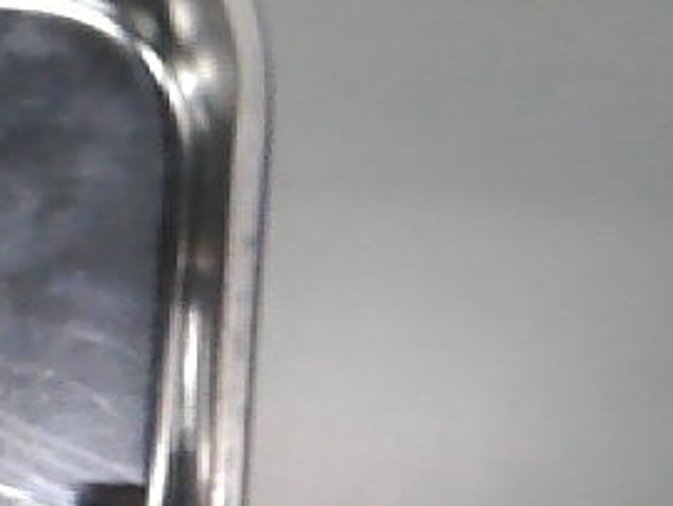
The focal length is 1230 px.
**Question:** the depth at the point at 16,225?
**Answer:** 13.7cm.

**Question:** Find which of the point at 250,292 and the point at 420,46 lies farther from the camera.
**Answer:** The point at 420,46.

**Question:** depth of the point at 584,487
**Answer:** 99.9cm.

